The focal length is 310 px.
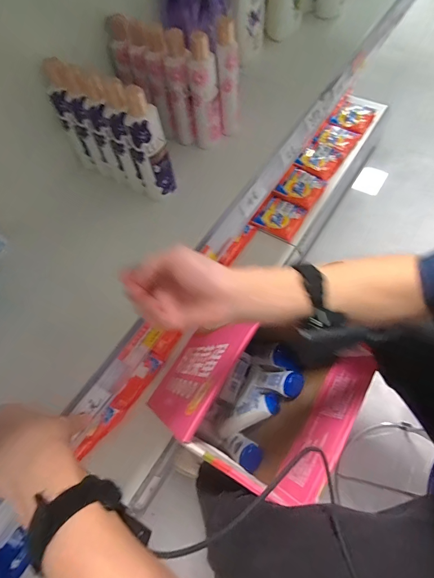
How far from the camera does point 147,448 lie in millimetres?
843

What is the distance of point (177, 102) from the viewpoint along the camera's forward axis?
0.554 meters

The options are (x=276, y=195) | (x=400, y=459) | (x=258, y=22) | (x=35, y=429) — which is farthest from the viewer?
(x=276, y=195)

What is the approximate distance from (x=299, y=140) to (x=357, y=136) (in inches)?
37.69

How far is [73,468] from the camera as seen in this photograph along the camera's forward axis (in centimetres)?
25.6

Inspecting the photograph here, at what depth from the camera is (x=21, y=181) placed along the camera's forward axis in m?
0.531

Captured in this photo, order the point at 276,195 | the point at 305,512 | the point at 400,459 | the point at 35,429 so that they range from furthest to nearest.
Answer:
the point at 276,195 > the point at 400,459 > the point at 305,512 > the point at 35,429

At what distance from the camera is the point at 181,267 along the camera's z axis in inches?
12.61

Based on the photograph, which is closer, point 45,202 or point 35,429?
point 35,429

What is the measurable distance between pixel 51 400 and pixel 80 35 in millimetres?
822

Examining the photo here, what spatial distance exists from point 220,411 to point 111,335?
369 mm

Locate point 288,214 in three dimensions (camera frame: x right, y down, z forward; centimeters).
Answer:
(27.4, -28.5, 120.0)

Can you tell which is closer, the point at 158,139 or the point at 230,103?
the point at 158,139

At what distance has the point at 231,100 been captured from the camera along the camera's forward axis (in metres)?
0.573

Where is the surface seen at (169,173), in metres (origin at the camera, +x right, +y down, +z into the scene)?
(-0.080, -0.195, 0.529)

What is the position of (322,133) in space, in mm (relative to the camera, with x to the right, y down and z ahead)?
(466, -691, 1395)

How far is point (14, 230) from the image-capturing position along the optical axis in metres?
0.533

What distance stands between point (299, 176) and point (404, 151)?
0.655 m

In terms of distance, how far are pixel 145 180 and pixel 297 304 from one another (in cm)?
34.8

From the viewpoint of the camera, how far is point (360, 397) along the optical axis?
539 mm

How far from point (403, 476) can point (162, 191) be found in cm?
101.2

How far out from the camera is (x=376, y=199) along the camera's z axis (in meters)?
1.493
